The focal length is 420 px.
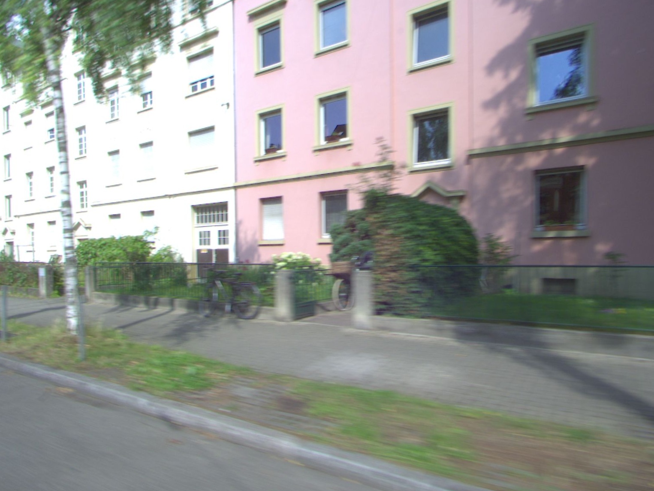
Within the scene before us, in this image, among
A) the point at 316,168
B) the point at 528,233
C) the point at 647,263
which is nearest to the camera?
the point at 647,263

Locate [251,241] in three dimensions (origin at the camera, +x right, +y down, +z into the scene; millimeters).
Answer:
(-3034, -161, 16861)

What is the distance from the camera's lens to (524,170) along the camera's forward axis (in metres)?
11.5

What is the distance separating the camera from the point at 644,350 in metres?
5.27

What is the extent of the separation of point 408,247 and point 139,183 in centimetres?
1783

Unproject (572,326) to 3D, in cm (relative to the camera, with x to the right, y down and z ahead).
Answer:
(348, 110, 601)

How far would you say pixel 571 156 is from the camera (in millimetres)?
10928

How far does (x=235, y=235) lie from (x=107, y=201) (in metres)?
9.54

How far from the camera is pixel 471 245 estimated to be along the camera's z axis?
31.2 feet

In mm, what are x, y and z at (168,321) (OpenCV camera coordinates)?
(-3392, 1560, 8918)

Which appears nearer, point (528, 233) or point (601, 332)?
point (601, 332)

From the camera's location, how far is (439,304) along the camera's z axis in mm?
7340

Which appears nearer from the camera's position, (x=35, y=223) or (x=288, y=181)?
(x=288, y=181)

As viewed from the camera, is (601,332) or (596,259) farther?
(596,259)

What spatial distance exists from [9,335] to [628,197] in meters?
13.7

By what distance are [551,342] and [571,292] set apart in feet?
20.1

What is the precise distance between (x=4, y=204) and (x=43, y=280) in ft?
70.9

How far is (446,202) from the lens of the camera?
12.8 m

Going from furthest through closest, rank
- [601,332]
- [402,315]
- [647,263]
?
[647,263], [402,315], [601,332]

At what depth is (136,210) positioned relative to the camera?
21153 mm

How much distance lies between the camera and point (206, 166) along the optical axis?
18.6 metres

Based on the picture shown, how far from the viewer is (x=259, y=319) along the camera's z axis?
28.5ft

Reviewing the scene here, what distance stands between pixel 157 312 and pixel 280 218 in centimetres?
715
